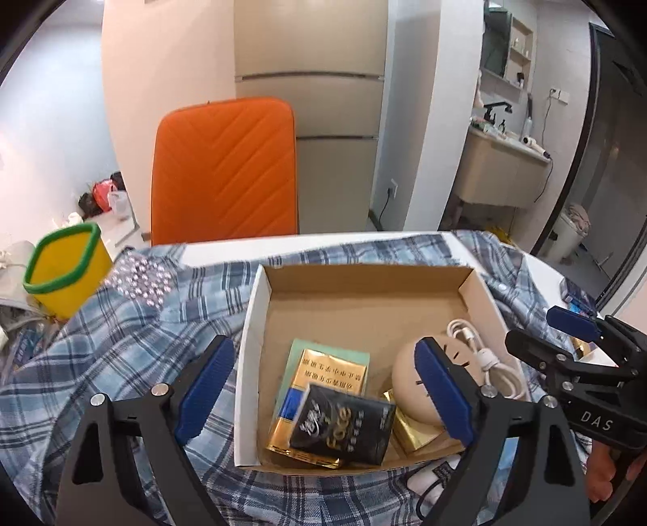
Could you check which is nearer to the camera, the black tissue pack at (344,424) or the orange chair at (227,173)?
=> The black tissue pack is closer to the camera.
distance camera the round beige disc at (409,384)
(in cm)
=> Depth: 16.1 cm.
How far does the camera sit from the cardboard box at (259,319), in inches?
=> Estimated at 8.4 in.
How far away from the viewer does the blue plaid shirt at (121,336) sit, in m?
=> That's 0.176 m.
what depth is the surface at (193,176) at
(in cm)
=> That's 45.9 cm.
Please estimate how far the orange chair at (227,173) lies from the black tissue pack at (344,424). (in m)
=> About 0.482 m.
